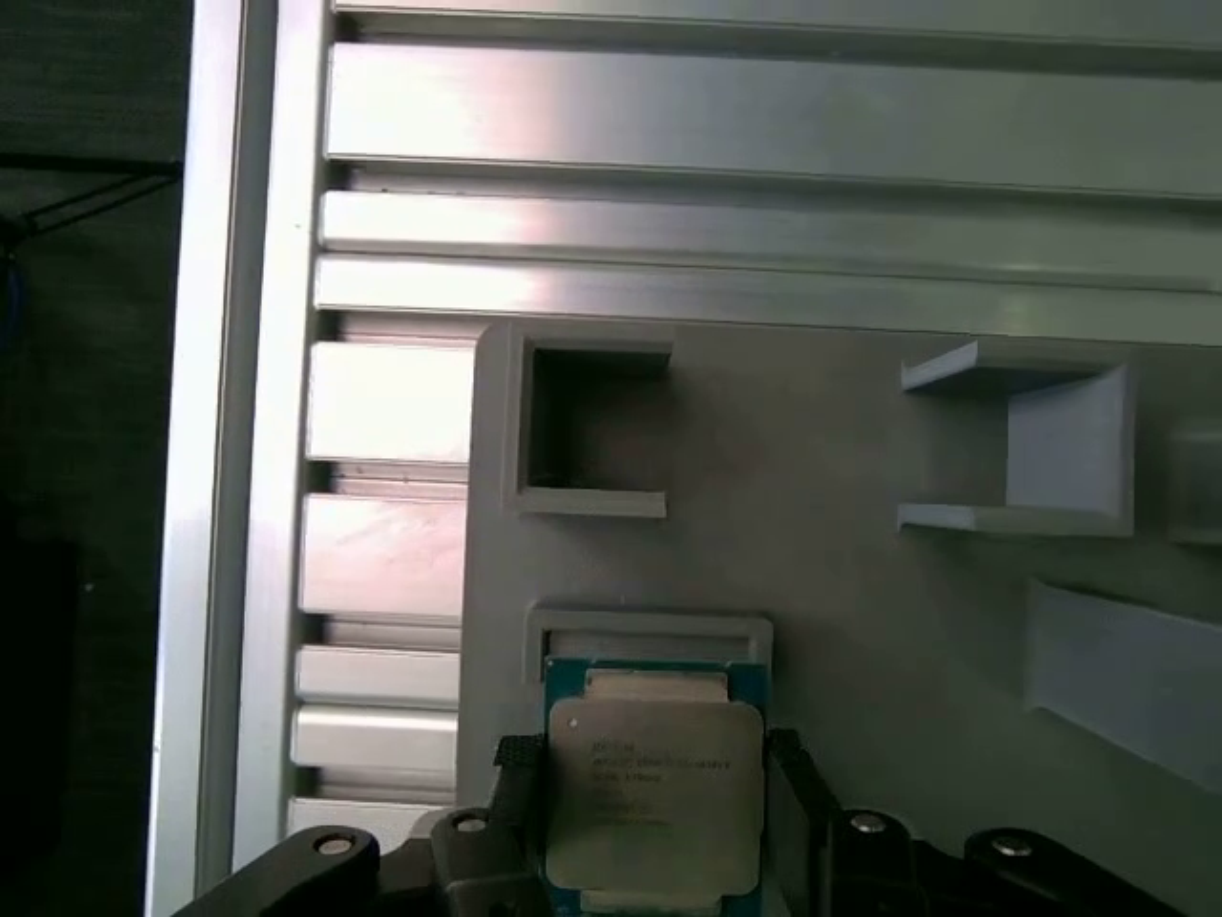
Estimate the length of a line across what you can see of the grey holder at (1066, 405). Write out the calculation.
True span ≈ 3.8 cm
Opposite edges: (1014, 533), (1019, 343)
Span in pixels = √((1019 − 1014)² + (533 − 343)²) = 190 px
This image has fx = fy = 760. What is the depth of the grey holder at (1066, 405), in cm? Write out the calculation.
Depth = focal length × true span / span in pixels = 760 × 3.8 / 190 = 15.2 cm
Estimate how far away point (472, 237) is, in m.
0.200
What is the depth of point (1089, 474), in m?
0.157
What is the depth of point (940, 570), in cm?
18.9
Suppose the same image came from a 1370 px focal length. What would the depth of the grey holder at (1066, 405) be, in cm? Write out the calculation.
Depth = focal length × true span / span in pixels = 1370 × 3.8 / 190 = 27.4 cm
